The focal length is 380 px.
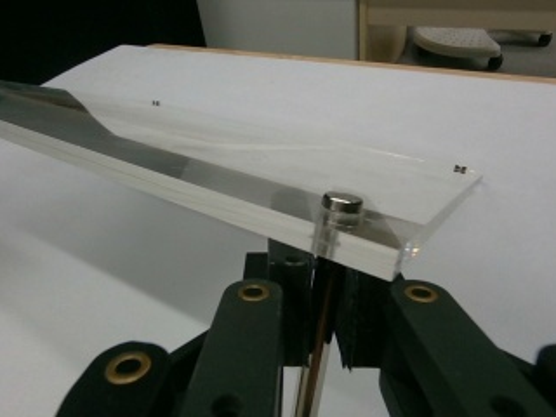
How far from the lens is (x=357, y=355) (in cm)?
7.9

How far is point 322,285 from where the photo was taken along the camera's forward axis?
82 mm

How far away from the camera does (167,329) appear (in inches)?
8.23

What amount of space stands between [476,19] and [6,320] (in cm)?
142.5

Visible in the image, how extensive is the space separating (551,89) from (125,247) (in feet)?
1.282

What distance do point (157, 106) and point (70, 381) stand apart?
307 millimetres

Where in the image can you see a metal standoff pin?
(330, 228)

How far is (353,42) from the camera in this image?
1.402m

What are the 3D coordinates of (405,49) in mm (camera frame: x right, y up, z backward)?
(628, 780, -1841)

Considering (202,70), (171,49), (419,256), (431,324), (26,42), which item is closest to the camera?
(431,324)

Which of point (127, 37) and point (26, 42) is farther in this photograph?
point (127, 37)

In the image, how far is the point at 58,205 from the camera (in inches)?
12.17

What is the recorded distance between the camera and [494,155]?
0.283 m

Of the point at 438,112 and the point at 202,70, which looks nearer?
the point at 438,112

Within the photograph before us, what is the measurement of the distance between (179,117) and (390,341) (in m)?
0.365

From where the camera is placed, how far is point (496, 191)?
254 millimetres

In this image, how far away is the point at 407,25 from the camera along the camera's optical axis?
51.16 inches

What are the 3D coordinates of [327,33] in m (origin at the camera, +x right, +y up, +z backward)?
(0.187, 0.655, -1.412)
